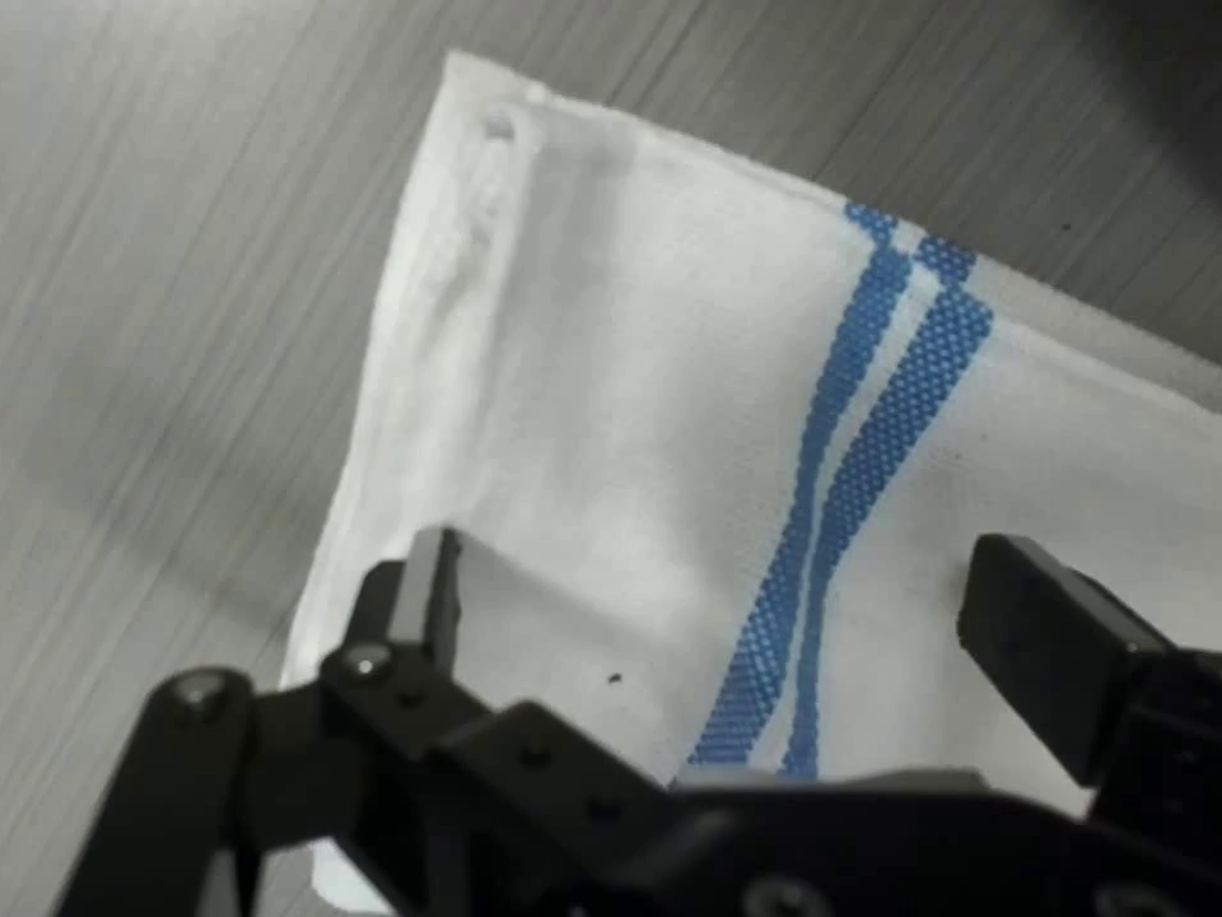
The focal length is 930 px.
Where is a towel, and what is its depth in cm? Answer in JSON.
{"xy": [719, 392], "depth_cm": 15.6}
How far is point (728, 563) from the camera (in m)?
0.17
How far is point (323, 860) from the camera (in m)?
0.19
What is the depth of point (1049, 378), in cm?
15.2
